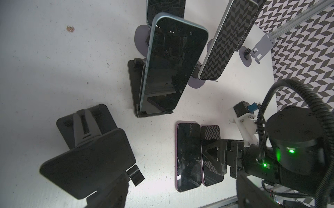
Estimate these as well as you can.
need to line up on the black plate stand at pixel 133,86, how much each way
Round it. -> I'd say 9 cm left and 3 cm up.
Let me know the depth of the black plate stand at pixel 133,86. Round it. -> Roughly 24 cm from the viewpoint.
